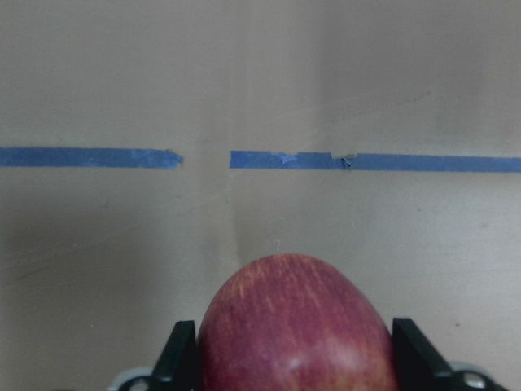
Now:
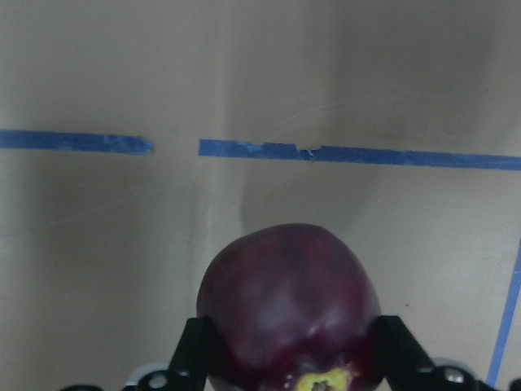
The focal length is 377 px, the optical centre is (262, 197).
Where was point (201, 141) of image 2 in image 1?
[233, 152]
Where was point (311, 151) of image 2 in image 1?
[347, 160]
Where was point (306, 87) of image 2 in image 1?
[339, 93]
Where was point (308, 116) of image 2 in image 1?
[342, 123]
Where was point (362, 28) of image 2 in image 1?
[394, 31]
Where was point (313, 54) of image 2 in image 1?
[345, 59]
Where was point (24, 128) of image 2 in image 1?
[47, 145]
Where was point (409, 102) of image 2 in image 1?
[445, 105]
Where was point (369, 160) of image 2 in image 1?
[409, 167]
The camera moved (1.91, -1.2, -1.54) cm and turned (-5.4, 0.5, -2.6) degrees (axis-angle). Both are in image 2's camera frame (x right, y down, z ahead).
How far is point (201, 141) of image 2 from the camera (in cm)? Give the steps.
Match in image 1: (233, 152)
Lens distortion: small
Corrected for the turn = (233, 152) rotated by (5.4, -0.5, 2.6) degrees = (232, 114)
Parallax in x = 232 − 201 = 31 px
Pixels from centre = 232 − 262 = -30 px
Depth = (focal length × move right − pixels from centre × move ahead) ÷ parallax = (377 × 1.91 − (-30) × (-1.54)) ÷ 31 = (720.07 − 46.2) ÷ 31 = 673.87 ÷ 31 = 21.7 cm
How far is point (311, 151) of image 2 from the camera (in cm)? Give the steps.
Match in image 1: (347, 160)
Lens distortion: small
Corrected for the turn = (347, 160) rotated by (5.4, -0.5, 2.6) degrees = (347, 128)
Parallax in x = 347 − 311 = 36 px
Pixels from centre = 347 − 262 = 85 px
Depth = (focal length × move right − pixels from centre × move ahead) ÷ parallax = (377 × 1.91 − 85 × (-1.54)) ÷ 36 = (720.07 − (-130.9)) ÷ 36 = 850.97 ÷ 36 = 23.6 cm
